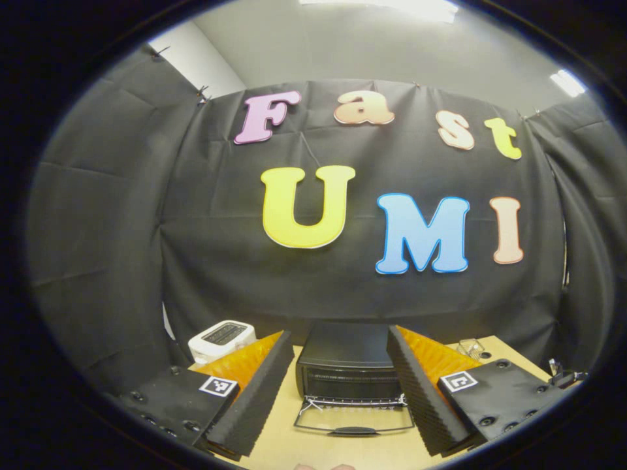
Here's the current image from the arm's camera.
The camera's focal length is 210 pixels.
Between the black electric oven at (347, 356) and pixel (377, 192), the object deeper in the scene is pixel (377, 192).
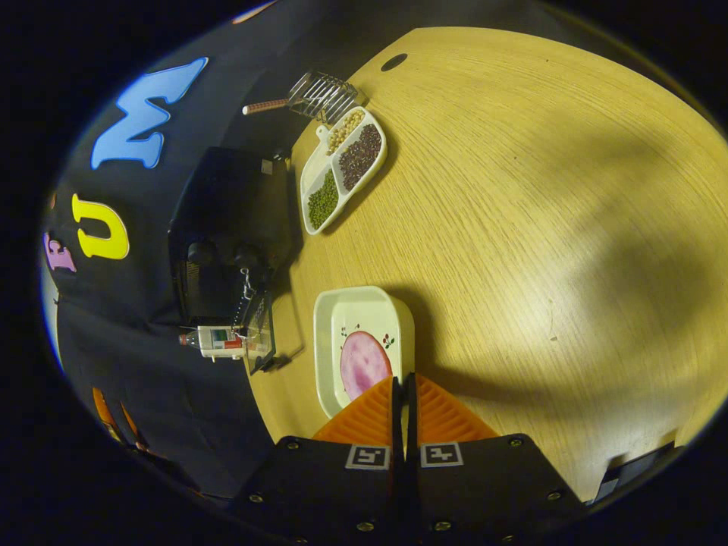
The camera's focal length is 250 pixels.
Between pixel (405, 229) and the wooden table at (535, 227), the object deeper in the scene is pixel (405, 229).
